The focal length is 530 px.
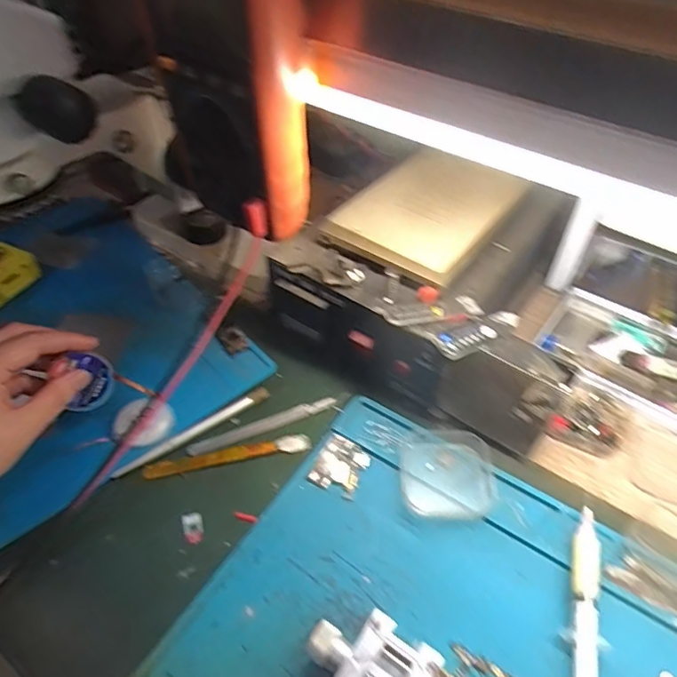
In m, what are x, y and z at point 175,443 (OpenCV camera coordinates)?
(-0.123, 0.079, 0.395)

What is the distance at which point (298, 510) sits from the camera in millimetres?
362

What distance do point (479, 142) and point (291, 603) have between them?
35.5 centimetres

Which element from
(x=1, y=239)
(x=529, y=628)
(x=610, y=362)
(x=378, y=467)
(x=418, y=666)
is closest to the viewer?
(x=418, y=666)

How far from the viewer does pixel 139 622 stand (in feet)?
1.03

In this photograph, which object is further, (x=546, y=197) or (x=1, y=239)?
(x=1, y=239)

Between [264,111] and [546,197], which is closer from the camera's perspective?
[264,111]

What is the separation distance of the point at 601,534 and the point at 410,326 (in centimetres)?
18.7

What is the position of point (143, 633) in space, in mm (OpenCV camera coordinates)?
(-115, 175, 310)

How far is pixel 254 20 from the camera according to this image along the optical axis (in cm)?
24.1

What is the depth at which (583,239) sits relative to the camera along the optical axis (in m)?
0.47

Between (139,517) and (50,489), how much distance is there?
6.7 cm

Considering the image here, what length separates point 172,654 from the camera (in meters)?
0.30

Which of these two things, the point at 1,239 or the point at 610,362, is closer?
the point at 610,362

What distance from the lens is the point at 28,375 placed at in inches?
15.39

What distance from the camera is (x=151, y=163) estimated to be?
415mm

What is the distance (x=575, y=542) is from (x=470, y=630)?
0.09 metres

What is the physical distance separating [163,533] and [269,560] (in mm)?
75

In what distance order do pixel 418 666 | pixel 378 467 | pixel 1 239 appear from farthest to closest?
pixel 1 239 → pixel 378 467 → pixel 418 666

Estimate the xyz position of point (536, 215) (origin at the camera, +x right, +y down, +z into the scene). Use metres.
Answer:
(0.174, -0.108, 0.461)

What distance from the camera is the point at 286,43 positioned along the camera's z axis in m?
0.27

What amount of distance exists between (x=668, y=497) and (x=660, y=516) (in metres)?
0.03

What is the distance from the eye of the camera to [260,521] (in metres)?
0.36
